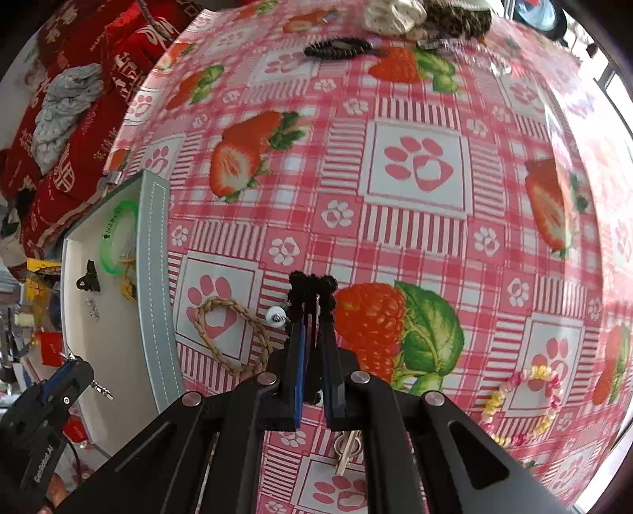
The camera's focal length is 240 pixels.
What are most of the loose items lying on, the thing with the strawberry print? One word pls Tablecloth
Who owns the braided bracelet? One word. Unknown
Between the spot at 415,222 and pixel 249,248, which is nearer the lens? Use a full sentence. From the camera's viewpoint, the closer of pixel 249,248 and the spot at 415,222 is the spot at 415,222.
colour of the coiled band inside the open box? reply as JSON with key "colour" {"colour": "green"}
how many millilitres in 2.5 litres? 2500 ml
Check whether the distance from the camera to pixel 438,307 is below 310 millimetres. Yes.
